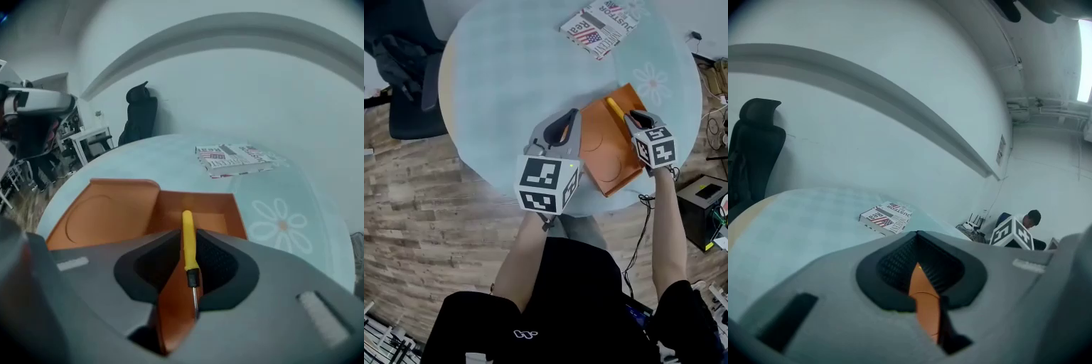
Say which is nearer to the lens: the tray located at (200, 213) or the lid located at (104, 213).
The lid is closest.
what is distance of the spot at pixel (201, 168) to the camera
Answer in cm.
That's 33.7 cm.
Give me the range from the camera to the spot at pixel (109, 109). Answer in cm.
126.4 cm.
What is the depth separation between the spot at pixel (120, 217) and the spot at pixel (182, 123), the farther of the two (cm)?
The spot at pixel (182, 123) is 66.4 cm farther back.
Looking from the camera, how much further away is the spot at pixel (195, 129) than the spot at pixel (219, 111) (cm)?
Looks like 17.1 cm.
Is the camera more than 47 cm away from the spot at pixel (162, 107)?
yes
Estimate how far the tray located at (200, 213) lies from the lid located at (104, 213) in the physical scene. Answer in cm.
roughly 16.5 cm
